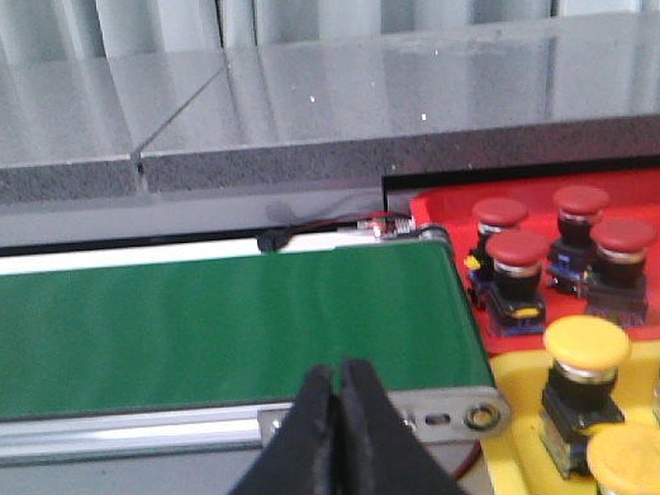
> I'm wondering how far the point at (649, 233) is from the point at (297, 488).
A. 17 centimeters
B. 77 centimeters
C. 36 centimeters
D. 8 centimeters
C
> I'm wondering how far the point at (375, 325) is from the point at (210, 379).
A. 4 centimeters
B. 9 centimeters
B
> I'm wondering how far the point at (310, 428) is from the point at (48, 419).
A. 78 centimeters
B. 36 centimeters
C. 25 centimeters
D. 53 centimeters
C
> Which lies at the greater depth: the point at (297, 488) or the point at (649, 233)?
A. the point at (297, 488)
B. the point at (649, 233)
B
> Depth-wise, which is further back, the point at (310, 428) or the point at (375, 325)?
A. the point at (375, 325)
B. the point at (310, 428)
A
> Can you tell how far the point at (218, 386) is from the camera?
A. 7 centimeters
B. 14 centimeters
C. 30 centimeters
C
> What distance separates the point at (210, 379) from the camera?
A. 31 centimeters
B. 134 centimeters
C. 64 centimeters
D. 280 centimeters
A
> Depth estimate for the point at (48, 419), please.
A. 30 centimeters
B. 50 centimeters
A
